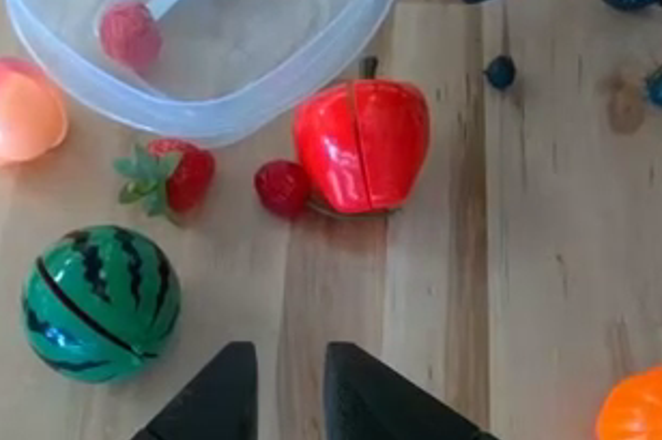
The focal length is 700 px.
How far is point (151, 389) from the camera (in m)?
0.294
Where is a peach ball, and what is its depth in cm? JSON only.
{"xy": [3, 112], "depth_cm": 31.0}
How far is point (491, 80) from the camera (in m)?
0.332
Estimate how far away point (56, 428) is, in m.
0.291
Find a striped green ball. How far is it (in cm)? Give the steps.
Position in the image: (102, 301)
Opposite edges: (22, 303), (179, 303)
Apparent size = 179 - 22 = 157 px
True size ≈ 5.9 cm
Distance = focal length * true size / apparent size = 700 * 5.9 / 157 = 26.3 cm
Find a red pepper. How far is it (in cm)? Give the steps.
Position in the image: (364, 147)
Opposite edges: (295, 145), (428, 145)
Apparent size = 428 - 295 = 133 px
True size ≈ 5.5 cm
Distance = focal length * true size / apparent size = 700 * 5.5 / 133 = 28.9 cm
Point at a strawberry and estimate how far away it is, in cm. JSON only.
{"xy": [173, 177], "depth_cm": 30.5}
